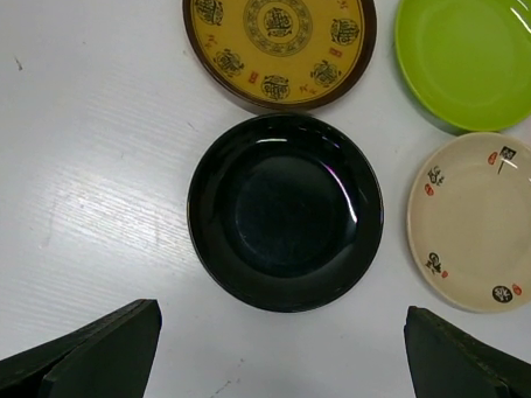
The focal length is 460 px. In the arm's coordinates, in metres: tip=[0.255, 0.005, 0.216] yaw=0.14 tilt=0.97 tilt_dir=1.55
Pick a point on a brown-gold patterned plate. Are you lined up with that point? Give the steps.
Brown-gold patterned plate: pixel (286, 42)
Going straight down, the gripper lands at: (229, 300)
Gap right in the image ~ 0.039 m
Gap up in the image ~ 0.204 m
Image right, in the arm's axes = (cos(yaw), sin(yaw)) = (cos(0.14), sin(0.14)) = (0.990, 0.140)
Image up, in the arm's axes = (-sin(yaw), cos(yaw)) = (-0.140, 0.990)
Move = gap right * image right + gap up * image up = 0.039 * (0.990, 0.140) + 0.204 * (-0.140, 0.990) = (0.010, 0.207) m
New position = tip + move = (0.255, 0.005) + (0.010, 0.207) = (0.265, 0.212) m
Distance to move = sqrt(0.010**2 + 0.207**2) = 0.207 m
Lined up (within 0.02 m)? 0.207 >= 0.02, so no
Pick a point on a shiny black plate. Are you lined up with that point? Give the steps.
Shiny black plate: pixel (286, 206)
Going straight down, the gripper lands at: (229, 300)
Gap right in the image ~ 0.042 m
Gap up in the image ~ 0.074 m
Image right, in the arm's axes = (cos(yaw), sin(yaw)) = (cos(0.14), sin(0.14)) = (0.990, 0.140)
Image up, in the arm's axes = (-sin(yaw), cos(yaw)) = (-0.140, 0.990)
Move = gap right * image right + gap up * image up = 0.042 * (0.990, 0.140) + 0.074 * (-0.140, 0.990) = (0.031, 0.079) m
New position = tip + move = (0.255, 0.005) + (0.031, 0.079) = (0.286, 0.084) m
Distance to move = sqrt(0.031**2 + 0.079**2) = 0.085 m
Lined up (within 0.02 m)? 0.085 >= 0.02, so no
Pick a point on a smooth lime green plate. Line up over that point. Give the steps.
Smooth lime green plate: pixel (475, 36)
Going straight down, the gripper lands at: (229, 300)
Gap right in the image ~ 0.206 m
Gap up in the image ~ 0.230 m
Image right, in the arm's axes = (cos(yaw), sin(yaw)) = (cos(0.14), sin(0.14)) = (0.990, 0.140)
Image up, in the arm's axes = (-sin(yaw), cos(yaw)) = (-0.140, 0.990)
Move = gap right * image right + gap up * image up = 0.206 * (0.990, 0.140) + 0.230 * (-0.140, 0.990) = (0.172, 0.257) m
New position = tip + move = (0.255, 0.005) + (0.172, 0.257) = (0.427, 0.262) m
Distance to move = sqrt(0.172**2 + 0.257**2) = 0.309 m
Lined up before the move (within 0.02 m)? 0.309 >= 0.02, so no
